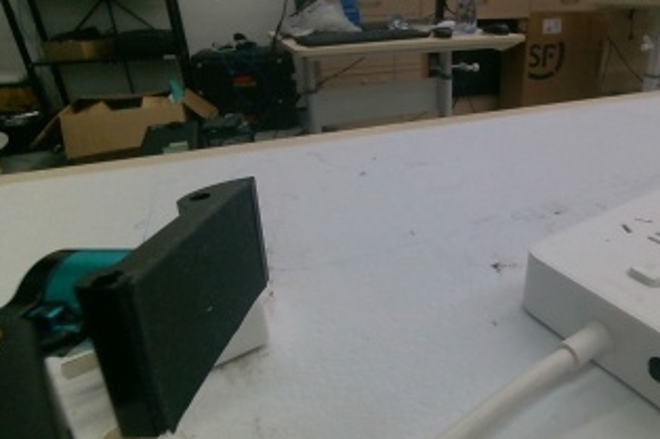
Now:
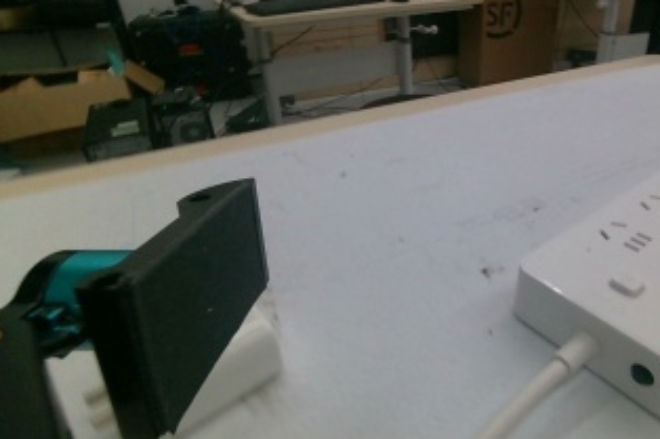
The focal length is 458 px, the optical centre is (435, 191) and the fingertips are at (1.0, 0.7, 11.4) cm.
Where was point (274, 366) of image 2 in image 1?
[259, 339]
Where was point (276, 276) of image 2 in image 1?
[278, 258]
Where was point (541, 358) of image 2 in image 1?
[546, 349]
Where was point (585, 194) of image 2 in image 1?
[612, 201]
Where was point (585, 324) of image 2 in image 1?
[598, 312]
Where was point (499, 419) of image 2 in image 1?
[489, 402]
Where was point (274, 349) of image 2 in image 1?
[262, 324]
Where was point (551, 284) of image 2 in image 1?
[563, 270]
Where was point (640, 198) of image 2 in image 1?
out of view
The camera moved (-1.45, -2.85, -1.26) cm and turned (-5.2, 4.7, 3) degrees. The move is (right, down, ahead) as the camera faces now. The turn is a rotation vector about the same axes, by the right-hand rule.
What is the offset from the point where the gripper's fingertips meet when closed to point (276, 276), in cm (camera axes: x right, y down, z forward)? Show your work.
Match in image 1: (278, 258)
Lens distortion: small
Corrected for the turn = (278, 258) rotated by (5.2, -4.7, -3) degrees = (239, 227)
Shift in y = 227 - 276 = -49 px
Pixels from centre = 227 - 191 = 36 px
Depth = (focal length × move down - pixels from centre × move ahead) / shift = (458 × (-2.85) - 36 × (-1.26)) / (-49) = (-1305.3 - (-45.36)) / (-49) = -1259.94 / (-49) = 25.7 cm
Right of the camera = (x - centre x) × depth / focal length = (276 - 435) × 25.7 / 458 = -8.9 cm
Down from the camera = (y - centre y) × depth / focal length = (276 - 191) × 25.7 / 458 = 4.8 cm
From the fingertips = (right, down, depth) - fingertips = (-8.9, 4.8, 25.7) - (1.0, 0.7, 11.4) = (-9.9, 4.1, 14.3) cm
Would the fingertips close on that exact spot? no
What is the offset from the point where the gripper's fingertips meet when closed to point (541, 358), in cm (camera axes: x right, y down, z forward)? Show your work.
Match in image 1: (546, 349)
Lens distortion: small
Corrected for the turn = (546, 349) rotated by (5.2, -4.7, -3) degrees = (511, 297)
Shift in y = 297 - 358 = -61 px
Pixels from centre = 297 - 191 = 106 px
Depth = (focal length × move down - pixels from centre × move ahead) / shift = (458 × (-2.85) - 106 × (-1.26)) / (-61) = (-1305.3 - (-133.56)) / (-61) = -1171.74 / (-61) = 19.2 cm
Right of the camera = (x - centre x) × depth / focal length = (541 - 435) × 19.2 / 458 = 4.4 cm
Down from the camera = (y - centre y) × depth / focal length = (358 - 191) × 19.2 / 458 = 7.0 cm
From the fingertips = (right, down, depth) - fingertips = (4.4, 7.0, 19.2) - (1.0, 0.7, 11.4) = (3.4, 6.3, 7.8) cm
Would the fingertips close on that exact spot? no
